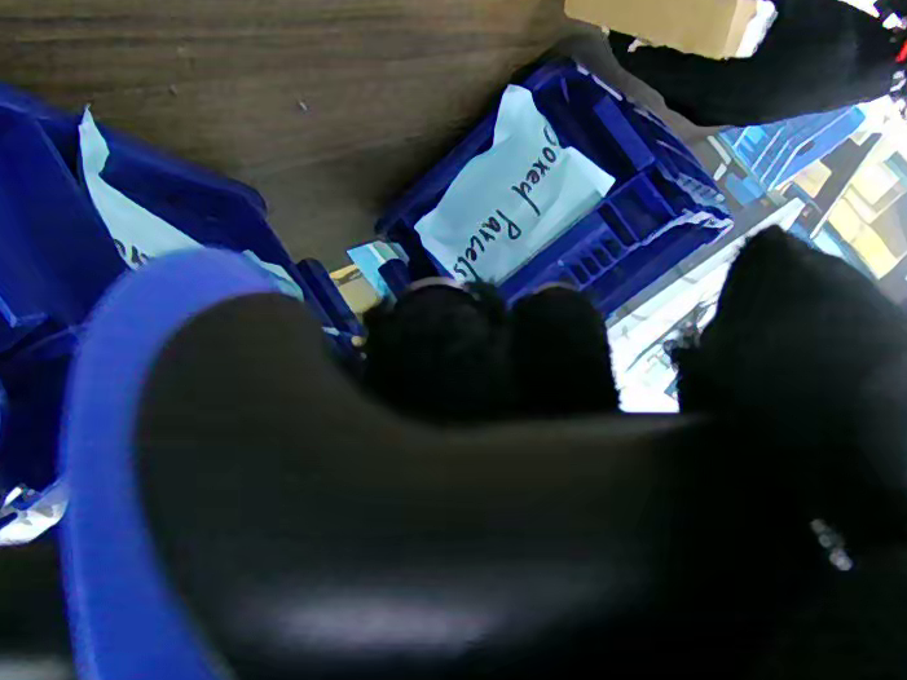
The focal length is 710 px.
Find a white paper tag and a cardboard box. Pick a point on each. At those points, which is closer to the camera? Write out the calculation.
White paper tag: at (531, 185), depth ≈ 47.8 cm
Cardboard box: at (679, 13), depth ≈ 39.0 cm
Depths: 39.0 < 47.8
Closer to the camera: cardboard box
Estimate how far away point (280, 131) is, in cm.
37.0
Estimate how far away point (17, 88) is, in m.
0.233
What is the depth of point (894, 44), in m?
0.398
